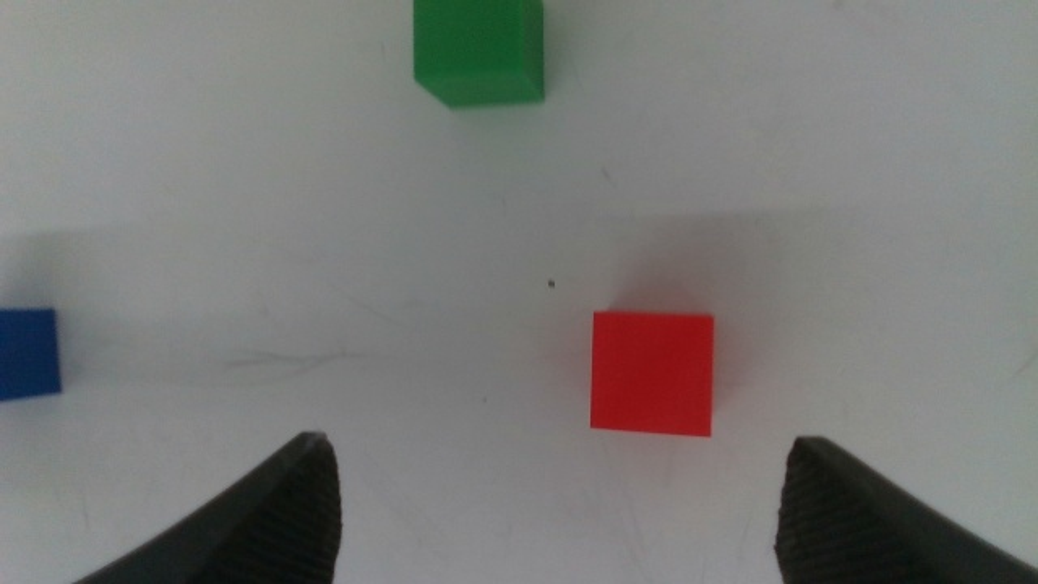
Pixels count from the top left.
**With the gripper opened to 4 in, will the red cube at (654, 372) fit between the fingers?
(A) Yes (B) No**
A

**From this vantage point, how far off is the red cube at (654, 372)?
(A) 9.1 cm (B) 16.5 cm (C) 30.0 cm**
C

